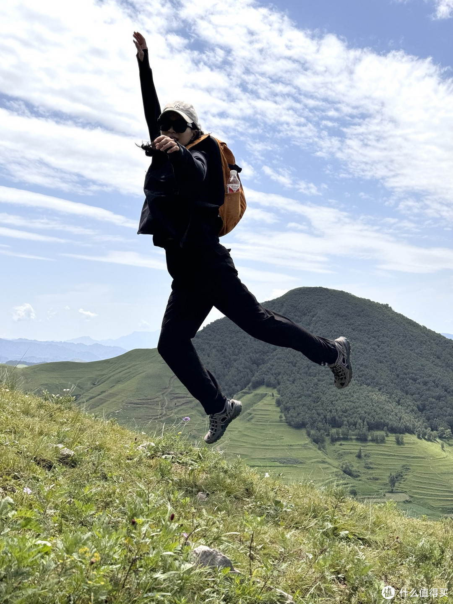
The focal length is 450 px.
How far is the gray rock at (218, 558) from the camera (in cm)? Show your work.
Endpoints: (193, 556), (239, 572)
Physical size ≈ 26.9 cm
Size in the image = sqrt((239 - 193)^2 + (572 - 556)^2) = 49 px
Distance = focal length * physical size / size in the image = 450 * 26.9 / 49 = 247.0 cm
